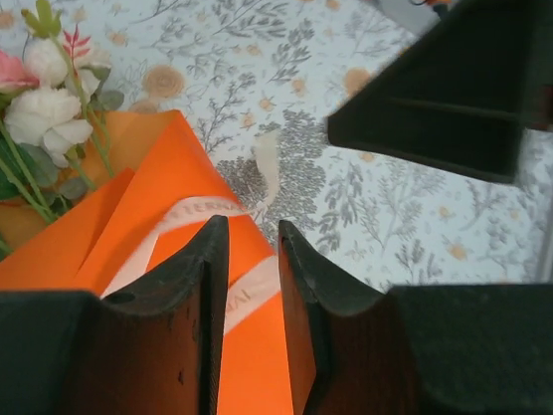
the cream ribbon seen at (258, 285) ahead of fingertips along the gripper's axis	41 millimetres
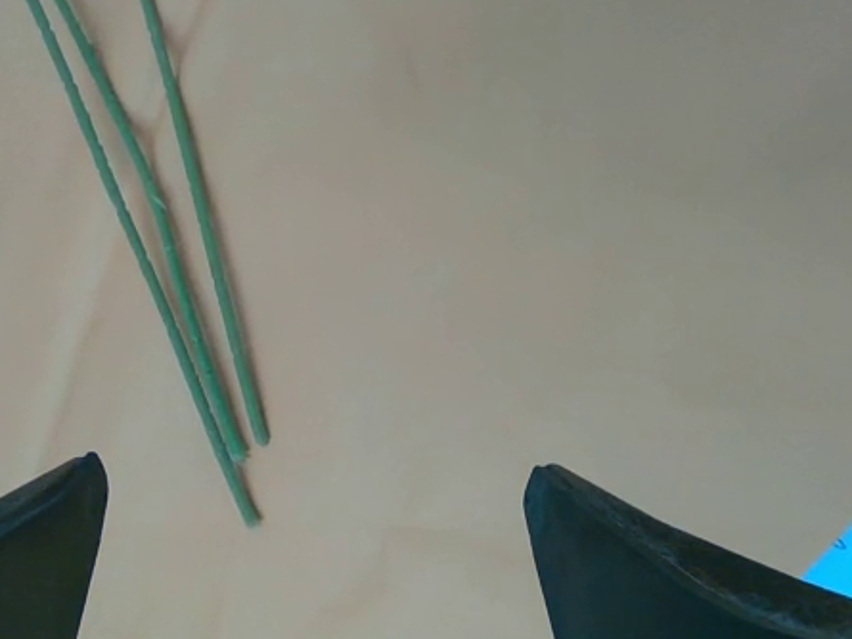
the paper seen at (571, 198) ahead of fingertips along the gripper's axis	111 millimetres
